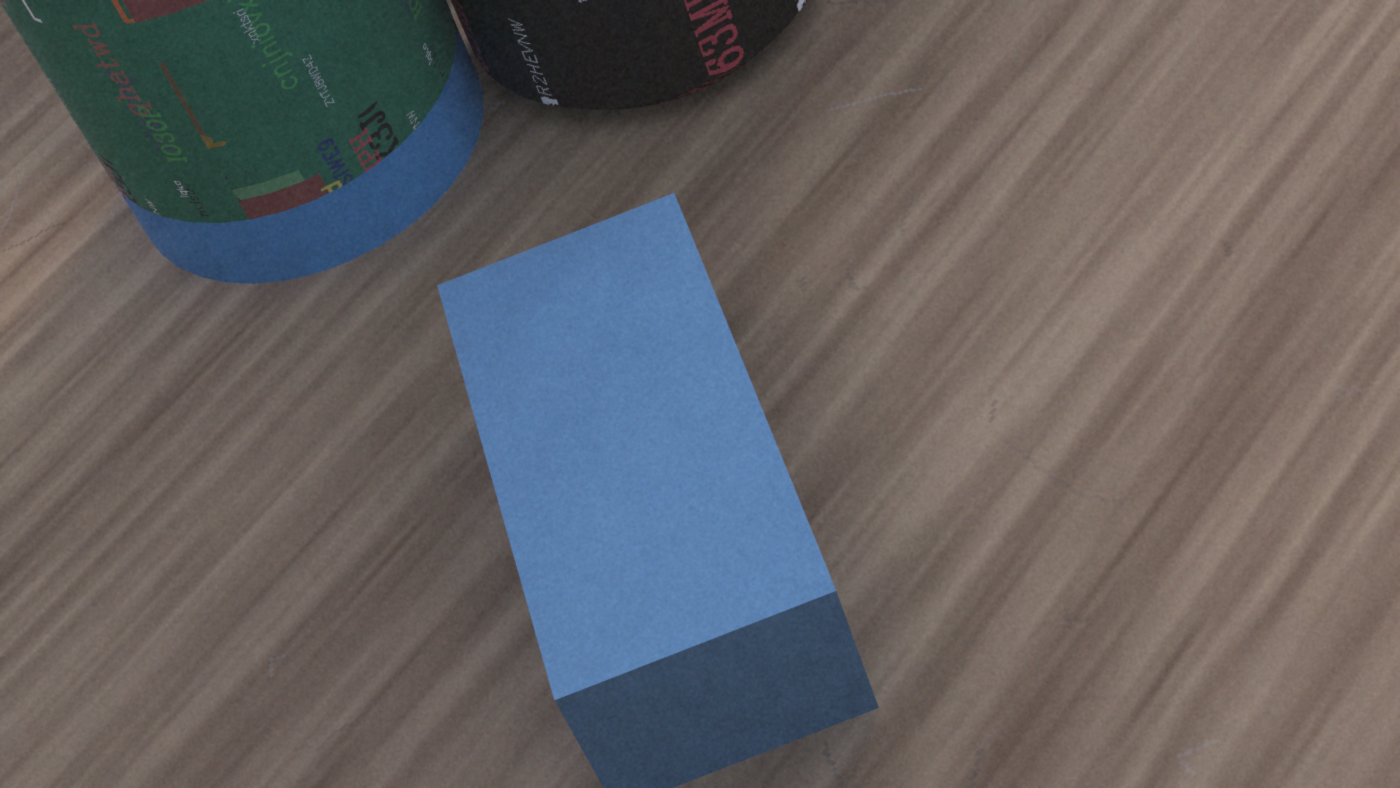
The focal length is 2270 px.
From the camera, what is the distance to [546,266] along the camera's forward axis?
1.072 ft

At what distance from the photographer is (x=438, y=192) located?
0.38 metres

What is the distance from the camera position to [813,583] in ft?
0.92

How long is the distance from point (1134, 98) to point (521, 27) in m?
0.10

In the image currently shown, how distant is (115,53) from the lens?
343 millimetres

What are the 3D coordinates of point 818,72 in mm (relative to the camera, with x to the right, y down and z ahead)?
(20, -54, 380)

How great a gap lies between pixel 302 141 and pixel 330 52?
0.02 meters

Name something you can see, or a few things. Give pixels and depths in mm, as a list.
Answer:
- block [649, 505]: 294 mm

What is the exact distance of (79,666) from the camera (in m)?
0.34

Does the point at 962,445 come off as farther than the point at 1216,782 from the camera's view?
Yes

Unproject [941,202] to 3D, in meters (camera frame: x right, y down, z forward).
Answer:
(0.038, -0.030, 0.353)

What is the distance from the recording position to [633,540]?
0.29m

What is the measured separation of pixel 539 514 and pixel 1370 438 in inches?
4.39

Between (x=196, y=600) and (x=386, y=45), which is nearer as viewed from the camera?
(x=196, y=600)

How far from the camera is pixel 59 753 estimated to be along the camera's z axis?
0.33 meters

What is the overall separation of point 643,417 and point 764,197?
0.236 ft

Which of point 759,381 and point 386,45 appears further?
point 386,45

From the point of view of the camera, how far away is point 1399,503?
0.30 m
